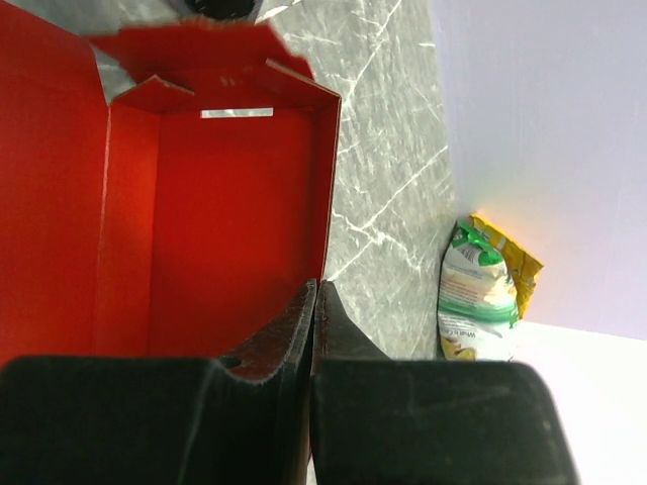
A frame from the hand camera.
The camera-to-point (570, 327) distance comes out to twenty-eight inches.
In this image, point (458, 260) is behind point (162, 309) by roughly sixteen inches.
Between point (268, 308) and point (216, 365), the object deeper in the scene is point (268, 308).
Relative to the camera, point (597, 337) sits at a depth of twenty-seven inches.
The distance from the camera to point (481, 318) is twenty-three inches.
